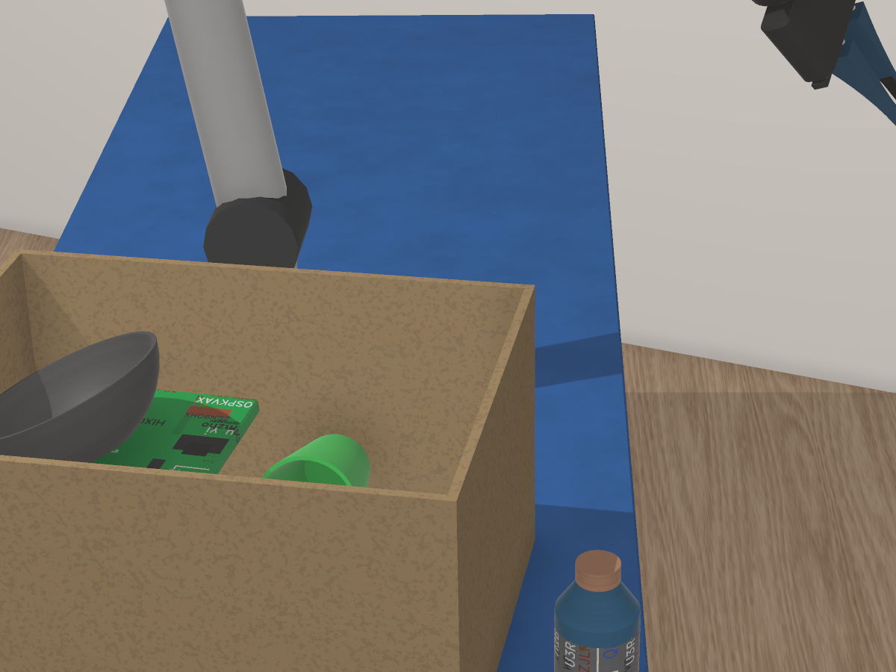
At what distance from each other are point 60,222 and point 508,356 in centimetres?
310.6

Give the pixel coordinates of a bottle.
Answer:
(596,619)

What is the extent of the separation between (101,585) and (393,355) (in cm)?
32.0

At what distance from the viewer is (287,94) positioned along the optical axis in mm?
2473

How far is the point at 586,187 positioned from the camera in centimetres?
220.7

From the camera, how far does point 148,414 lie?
1.519 meters

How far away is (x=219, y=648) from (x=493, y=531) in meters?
0.202

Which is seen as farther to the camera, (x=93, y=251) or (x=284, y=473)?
(x=93, y=251)

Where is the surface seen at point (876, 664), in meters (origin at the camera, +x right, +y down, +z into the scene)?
(0.625, 0.480, 3.004)

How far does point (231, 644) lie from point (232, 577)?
0.052 meters

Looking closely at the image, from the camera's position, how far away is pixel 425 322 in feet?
4.983

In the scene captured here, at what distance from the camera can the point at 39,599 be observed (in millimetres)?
1331

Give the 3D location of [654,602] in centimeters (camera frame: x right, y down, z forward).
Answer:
(31.7, 40.8, 315.5)

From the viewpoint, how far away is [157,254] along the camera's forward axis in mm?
2074

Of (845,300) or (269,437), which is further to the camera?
(845,300)

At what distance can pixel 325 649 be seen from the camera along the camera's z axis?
1304 millimetres

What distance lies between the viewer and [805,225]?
3654mm

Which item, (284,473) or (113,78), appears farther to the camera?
(113,78)
